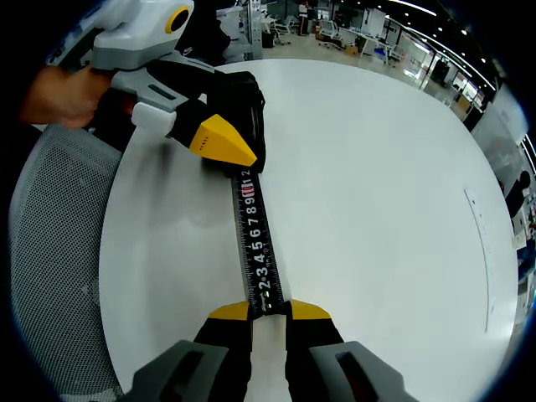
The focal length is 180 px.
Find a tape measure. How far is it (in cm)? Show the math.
Location: (257, 259)
Edge pixels: (238, 246), (271, 240)
Span in the image = √((271 − 238)² + (246 − 240)²) = 34 px
Real span ≈ 2.3 cm
Depth = focal length × real span ÷ span in the image = 180 × 2.3 ÷ 34 = 12.2 cm
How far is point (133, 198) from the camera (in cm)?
15.9
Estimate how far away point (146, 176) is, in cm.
17.0
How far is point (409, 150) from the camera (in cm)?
18.0
